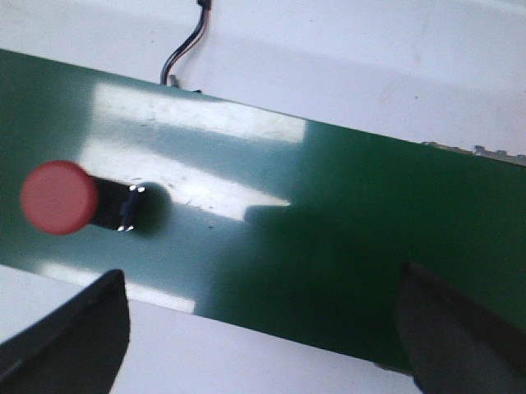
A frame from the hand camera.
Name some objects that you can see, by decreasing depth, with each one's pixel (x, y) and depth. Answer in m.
1. green board: [302, 231], 0.269 m
2. red button: [58, 197], 0.197 m

